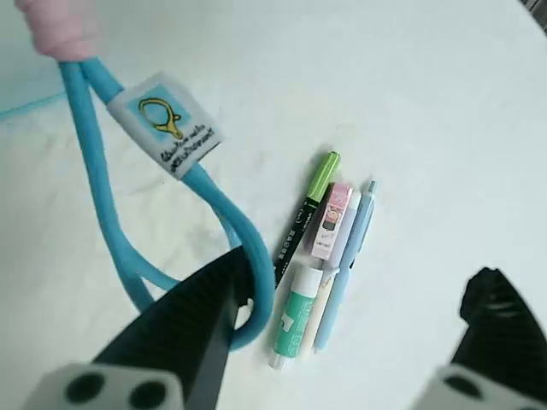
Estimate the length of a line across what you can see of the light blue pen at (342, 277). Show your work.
True size ≈ 14.1 cm
Opposite edges: (318, 350), (375, 181)
Size in the image = √((375 - 318)² + (350 - 181)²) = 178 px
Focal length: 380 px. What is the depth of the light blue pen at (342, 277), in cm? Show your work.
Distance from the camera = focal length × true size / size in the image = 380 × 14.1 / 178 = 30.1 cm
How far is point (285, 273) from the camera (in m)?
0.29
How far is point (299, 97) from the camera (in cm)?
29.3
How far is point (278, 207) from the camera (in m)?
0.29
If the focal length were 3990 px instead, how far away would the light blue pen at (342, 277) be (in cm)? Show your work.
Distance from the camera = focal length × true size / size in the image = 3990 × 14.1 / 178 = 316.1 cm
